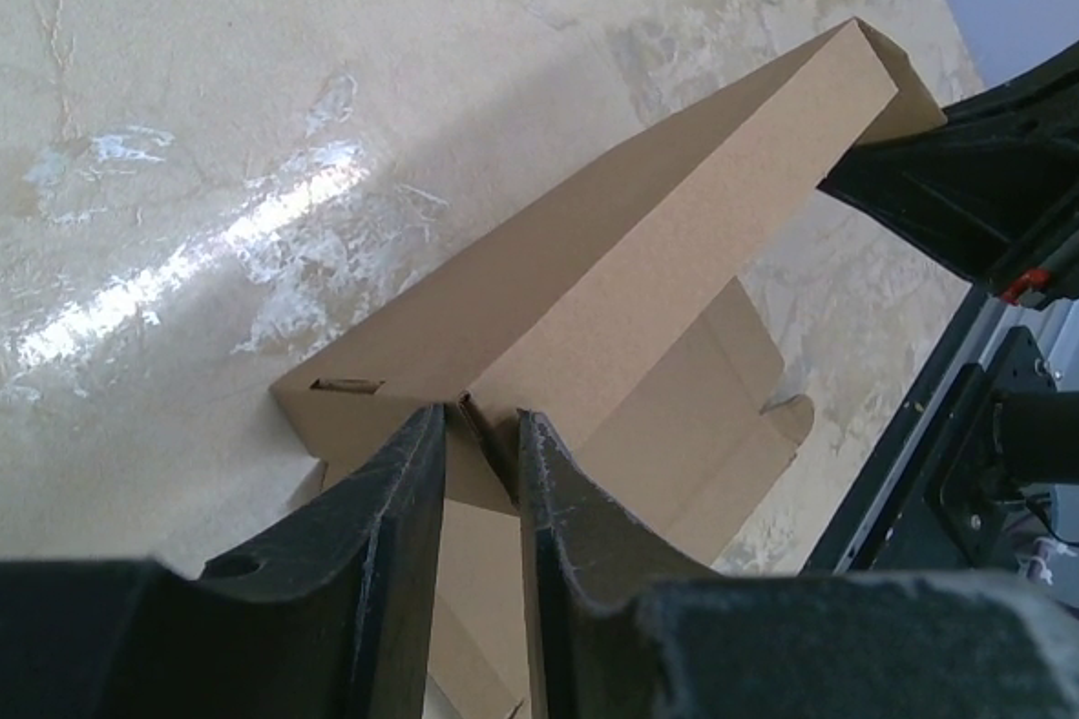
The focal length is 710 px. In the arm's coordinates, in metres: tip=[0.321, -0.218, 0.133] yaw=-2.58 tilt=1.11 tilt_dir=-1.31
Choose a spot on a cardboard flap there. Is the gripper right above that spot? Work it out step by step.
Cardboard flap there: at (486, 429)
Going straight down, the gripper lands at: (480, 422)
Offset right in the image ~ -0.001 m
Offset up in the image ~ -0.001 m
Image right, in the arm's axes = (cos(yaw), sin(yaw)) = (cos(-2.58), sin(-2.58)) = (-0.846, -0.533)
Image up, in the arm's axes = (-sin(yaw), cos(yaw)) = (0.533, -0.846)
Move = offset right * image right + offset up * image up = -0.001 * (-0.846, -0.533) + (-0.001) * (0.533, -0.846) = (0.000, 0.001) m
Target = tip + move = (0.321, -0.218) + (0.000, 0.001) = (0.321, -0.217) m
Length of the move = sqrt(0.000**2 + 0.001**2) = 0.001 m
Lined up (within 0.02 m)? 0.001 < 0.02, so yes
